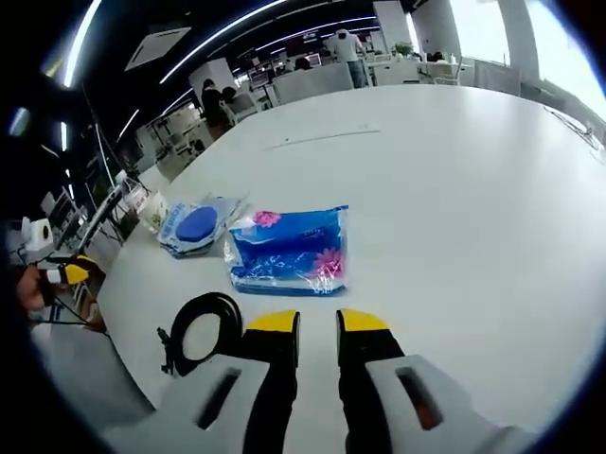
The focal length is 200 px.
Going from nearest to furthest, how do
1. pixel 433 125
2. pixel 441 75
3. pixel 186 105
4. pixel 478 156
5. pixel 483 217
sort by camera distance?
pixel 483 217 → pixel 478 156 → pixel 433 125 → pixel 441 75 → pixel 186 105

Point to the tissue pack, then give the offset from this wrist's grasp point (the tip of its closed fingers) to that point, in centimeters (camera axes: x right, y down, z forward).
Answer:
(289, 251), offset (-3.5, -2.5, 7.4)

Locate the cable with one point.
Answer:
[199, 326]

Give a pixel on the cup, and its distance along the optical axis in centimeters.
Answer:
(151, 210), 31.6 centimeters

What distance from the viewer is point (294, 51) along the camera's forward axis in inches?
92.53

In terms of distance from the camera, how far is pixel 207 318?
0.606ft

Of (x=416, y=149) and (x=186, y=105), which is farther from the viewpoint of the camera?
(x=186, y=105)

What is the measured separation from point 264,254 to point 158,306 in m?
0.203

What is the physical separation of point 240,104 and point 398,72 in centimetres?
237.3

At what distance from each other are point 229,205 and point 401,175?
273mm

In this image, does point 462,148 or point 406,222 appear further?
point 462,148

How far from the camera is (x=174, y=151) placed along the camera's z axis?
3724 millimetres

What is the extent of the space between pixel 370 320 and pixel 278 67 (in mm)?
4095

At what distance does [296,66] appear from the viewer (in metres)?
2.256

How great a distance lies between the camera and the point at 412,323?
0.128 m

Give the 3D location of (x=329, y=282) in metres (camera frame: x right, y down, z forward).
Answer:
(0.015, 0.055, 0.176)

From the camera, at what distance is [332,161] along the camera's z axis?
1.089ft

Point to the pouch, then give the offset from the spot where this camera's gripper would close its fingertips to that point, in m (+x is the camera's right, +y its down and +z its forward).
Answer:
[194, 225], offset (-0.219, -0.049, 0.182)

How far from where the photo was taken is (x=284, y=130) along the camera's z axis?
0.560 m

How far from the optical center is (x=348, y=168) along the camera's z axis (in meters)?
0.302

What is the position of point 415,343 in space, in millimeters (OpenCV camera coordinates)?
(78, 93, 116)
